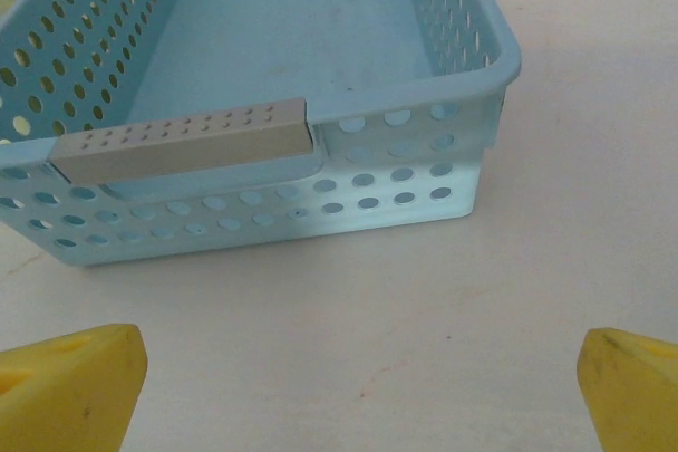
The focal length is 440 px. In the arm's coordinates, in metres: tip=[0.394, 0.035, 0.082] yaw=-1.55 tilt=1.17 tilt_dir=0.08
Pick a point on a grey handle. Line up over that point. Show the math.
Grey handle: at (265, 132)
Spot straight below the gripper: (389, 423)
Gap right in the image ≈ -0.026 m
Gap up in the image ≈ 0.060 m
Image right, in the arm's axes = (cos(yaw), sin(yaw)) = (cos(-1.55), sin(-1.55)) = (0.021, -1.000)
Image up, in the arm's axes = (-sin(yaw), cos(yaw)) = (1.000, 0.021)
Move = gap right × image right + gap up × image up = -0.026 × (0.021, -1.000) + 0.060 × (1.000, 0.021) = (0.059, 0.027) m
New position = tip + move = (0.394, 0.035) + (0.059, 0.027) = (0.453, 0.062) m
Length of the move = √(0.059² + 0.027²) = 0.065 m
Lined up already (within 0.02 m)? 0.065 ≥ 0.02, so no
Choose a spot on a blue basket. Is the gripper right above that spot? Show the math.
Blue basket: at (154, 28)
Spot straight below the gripper: (389, 423)
Gap right in the image ≈ -0.161 m
Gap up in the image ≈ 0.264 m
Image right, in the arm's axes = (cos(yaw), sin(yaw)) = (cos(-1.55), sin(-1.55)) = (0.021, -1.000)
Image up, in the arm's axes = (-sin(yaw), cos(yaw)) = (1.000, 0.021)
Move = gap right × image right + gap up × image up = -0.161 × (0.021, -1.000) + 0.264 × (1.000, 0.021) = (0.261, 0.167) m
New position = tip + move = (0.394, 0.035) + (0.261, 0.167) = (0.655, 0.202) m
Length of the move = √(0.261² + 0.167²) = 0.310 m
Lined up (within 0.02 m)? 0.310 ≥ 0.02, so no
